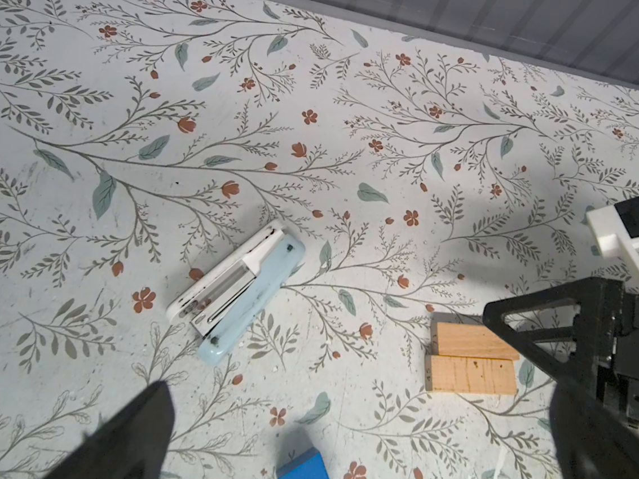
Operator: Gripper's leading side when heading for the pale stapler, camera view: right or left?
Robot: left
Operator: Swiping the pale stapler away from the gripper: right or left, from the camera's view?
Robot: left
